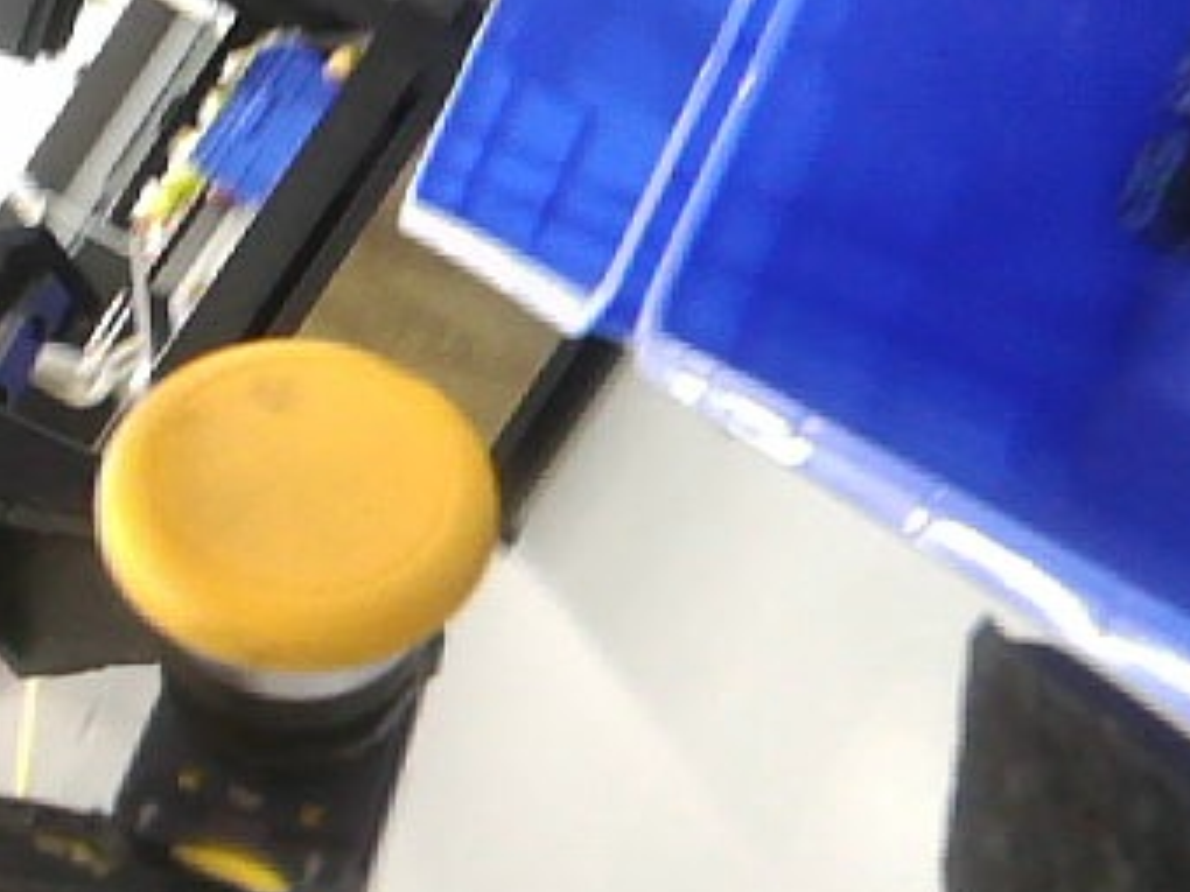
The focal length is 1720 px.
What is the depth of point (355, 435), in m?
0.17
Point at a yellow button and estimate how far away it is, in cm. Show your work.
Position in the image: (299, 498)
Endpoints: (99, 505), (495, 505)
Apparent size = 495 - 99 = 396 px
Actual size ~ 3.7 cm
Distance from the camera = focal length * actual size / apparent size = 1720 * 3.7 / 396 = 16.1 cm
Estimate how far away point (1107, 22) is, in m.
0.58
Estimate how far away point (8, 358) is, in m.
0.27
